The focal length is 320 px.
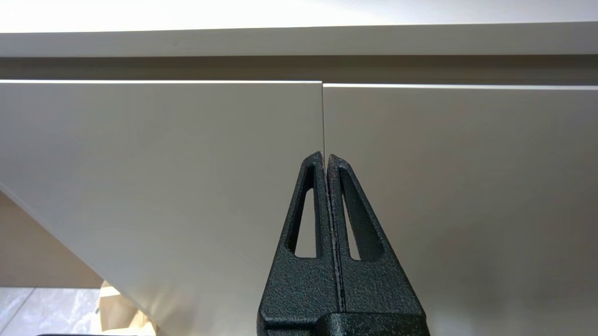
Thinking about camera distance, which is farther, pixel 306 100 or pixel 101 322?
pixel 101 322

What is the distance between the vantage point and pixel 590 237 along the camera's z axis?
36.5cm

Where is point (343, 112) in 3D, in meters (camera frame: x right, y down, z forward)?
(0.042, -0.052, 0.298)

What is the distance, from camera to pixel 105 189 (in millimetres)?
445

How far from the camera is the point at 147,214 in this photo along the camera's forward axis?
0.476 meters

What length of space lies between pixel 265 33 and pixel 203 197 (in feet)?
0.807

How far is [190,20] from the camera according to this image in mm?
281

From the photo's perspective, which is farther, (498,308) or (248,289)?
(248,289)

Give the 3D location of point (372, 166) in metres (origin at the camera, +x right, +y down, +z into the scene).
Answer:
(0.079, -0.002, 0.338)

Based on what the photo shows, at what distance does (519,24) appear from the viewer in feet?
0.750

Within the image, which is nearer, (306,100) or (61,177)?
(306,100)

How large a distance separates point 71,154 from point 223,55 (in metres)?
0.269

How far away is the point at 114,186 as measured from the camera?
438mm

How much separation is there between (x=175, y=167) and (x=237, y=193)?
83mm

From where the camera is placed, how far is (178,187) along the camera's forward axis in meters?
0.417

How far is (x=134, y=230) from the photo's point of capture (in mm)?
519

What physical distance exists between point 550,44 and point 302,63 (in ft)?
0.628

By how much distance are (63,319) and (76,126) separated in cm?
104.3

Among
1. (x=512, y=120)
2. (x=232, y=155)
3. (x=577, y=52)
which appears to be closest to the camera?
(x=577, y=52)

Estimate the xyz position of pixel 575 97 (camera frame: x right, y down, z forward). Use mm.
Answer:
(228, -58, 256)

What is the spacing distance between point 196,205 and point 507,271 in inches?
17.73

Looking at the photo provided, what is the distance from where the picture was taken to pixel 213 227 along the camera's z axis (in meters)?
0.474

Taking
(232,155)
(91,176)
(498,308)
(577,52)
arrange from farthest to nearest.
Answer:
(498,308), (91,176), (232,155), (577,52)
